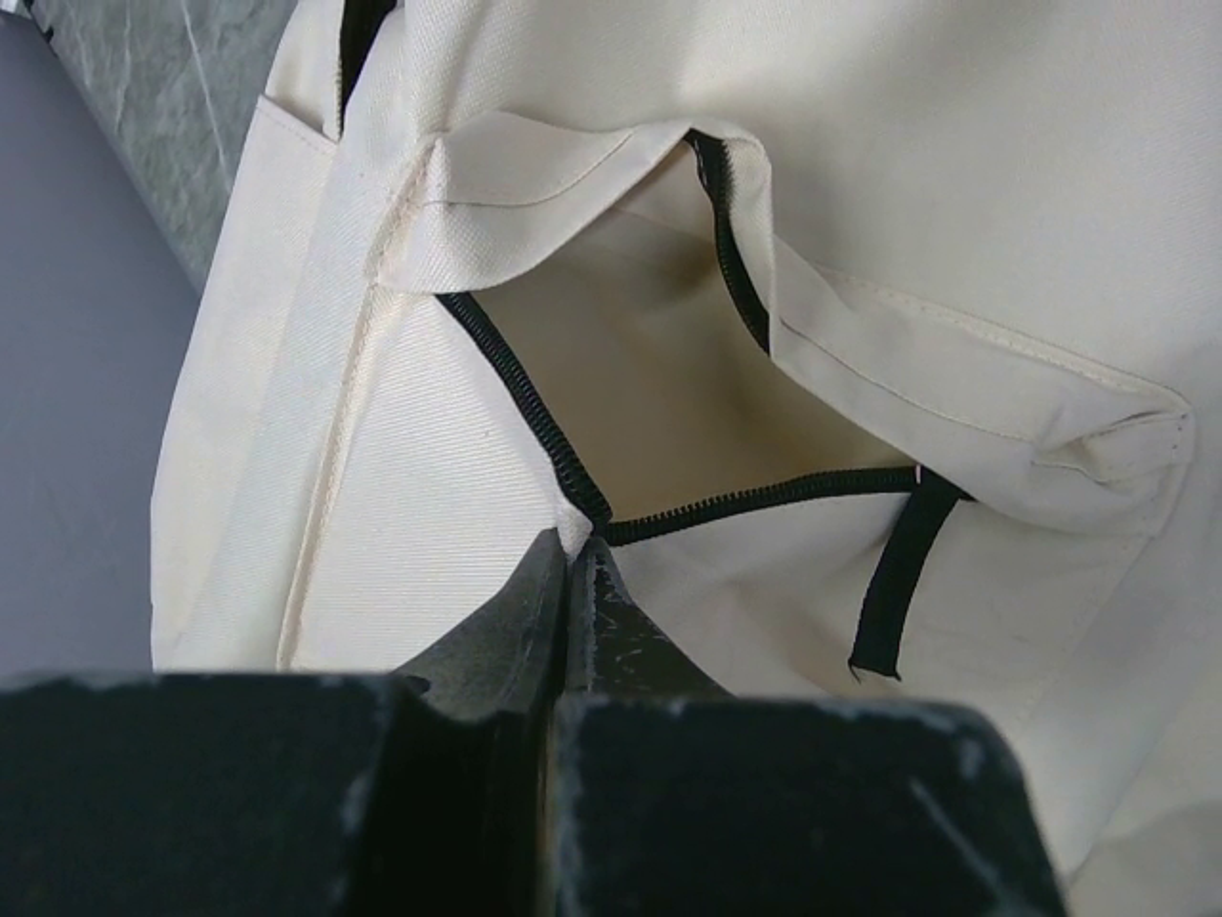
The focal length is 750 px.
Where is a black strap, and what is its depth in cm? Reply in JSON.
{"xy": [898, 574], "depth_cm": 22.9}
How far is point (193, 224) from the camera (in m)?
0.448
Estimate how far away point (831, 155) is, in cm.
22.6
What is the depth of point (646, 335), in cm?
23.1
